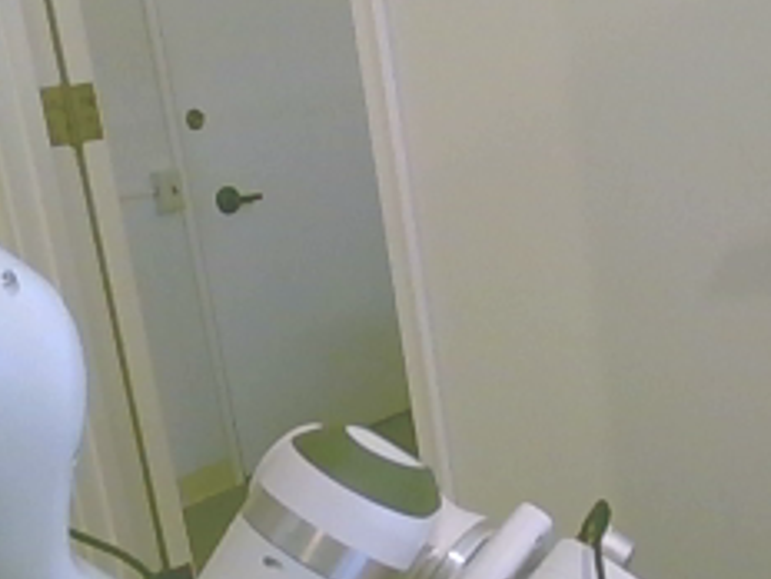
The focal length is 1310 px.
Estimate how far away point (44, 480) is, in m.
0.56
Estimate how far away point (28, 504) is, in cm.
55.9
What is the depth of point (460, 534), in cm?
75.4
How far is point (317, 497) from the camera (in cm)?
66.8
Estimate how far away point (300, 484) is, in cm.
67.3
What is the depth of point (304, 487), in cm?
67.2
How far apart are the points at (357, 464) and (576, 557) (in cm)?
12.6
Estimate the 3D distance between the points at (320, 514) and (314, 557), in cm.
2.2
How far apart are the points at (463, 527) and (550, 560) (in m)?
0.08
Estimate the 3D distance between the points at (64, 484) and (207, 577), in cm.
13.8
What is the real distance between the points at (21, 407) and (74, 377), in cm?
3.0
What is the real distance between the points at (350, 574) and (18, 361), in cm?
21.5
